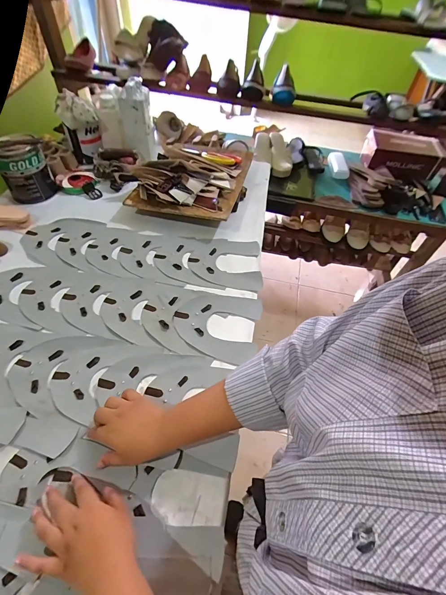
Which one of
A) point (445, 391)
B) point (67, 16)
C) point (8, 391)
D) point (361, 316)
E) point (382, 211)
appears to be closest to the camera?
point (445, 391)

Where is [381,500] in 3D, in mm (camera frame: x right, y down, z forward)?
(82, 106, 154)

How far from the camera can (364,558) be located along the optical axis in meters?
0.145

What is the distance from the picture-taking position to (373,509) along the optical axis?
6.07 inches

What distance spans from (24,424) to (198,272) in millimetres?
401

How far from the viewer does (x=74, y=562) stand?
30.7 cm

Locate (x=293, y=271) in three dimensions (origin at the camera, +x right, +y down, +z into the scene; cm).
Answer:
(40.9, -14.9, 171.3)

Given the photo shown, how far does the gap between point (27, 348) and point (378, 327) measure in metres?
0.548

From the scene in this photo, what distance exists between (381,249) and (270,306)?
1.877 ft

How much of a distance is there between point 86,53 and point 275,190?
935 millimetres

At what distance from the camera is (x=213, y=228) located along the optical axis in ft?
2.431

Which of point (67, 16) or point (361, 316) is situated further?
point (67, 16)

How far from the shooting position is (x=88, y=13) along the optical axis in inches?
79.16

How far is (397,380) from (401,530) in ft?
0.247

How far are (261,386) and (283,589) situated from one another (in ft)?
0.619

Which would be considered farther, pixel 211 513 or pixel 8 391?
pixel 8 391

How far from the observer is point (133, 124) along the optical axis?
819 mm

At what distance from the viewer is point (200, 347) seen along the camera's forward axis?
0.535 meters

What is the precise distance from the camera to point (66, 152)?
2.734 ft

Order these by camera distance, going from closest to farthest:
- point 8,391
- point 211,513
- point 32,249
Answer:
point 211,513 < point 8,391 < point 32,249

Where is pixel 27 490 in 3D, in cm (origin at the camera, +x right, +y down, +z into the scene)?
(-25.6, 25.2, 38.7)

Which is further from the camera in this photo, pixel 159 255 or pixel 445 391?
pixel 159 255

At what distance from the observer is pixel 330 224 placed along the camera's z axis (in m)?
1.277
